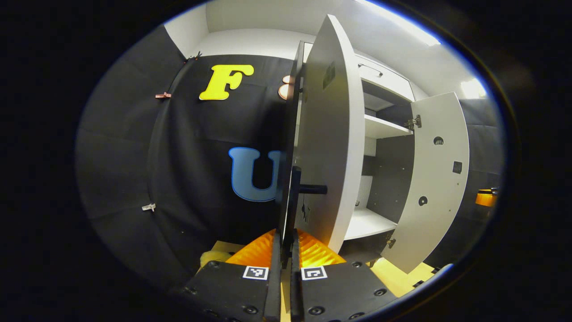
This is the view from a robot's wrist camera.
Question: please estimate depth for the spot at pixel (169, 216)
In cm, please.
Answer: 36.2 cm

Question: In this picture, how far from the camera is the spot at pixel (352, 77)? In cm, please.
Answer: 9.2 cm

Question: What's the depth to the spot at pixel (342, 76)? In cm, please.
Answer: 10.1 cm

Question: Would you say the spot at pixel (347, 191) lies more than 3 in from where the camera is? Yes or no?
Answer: Yes

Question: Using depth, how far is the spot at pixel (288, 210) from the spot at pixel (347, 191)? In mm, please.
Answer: 51 mm

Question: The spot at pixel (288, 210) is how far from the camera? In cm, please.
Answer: 11.3 cm

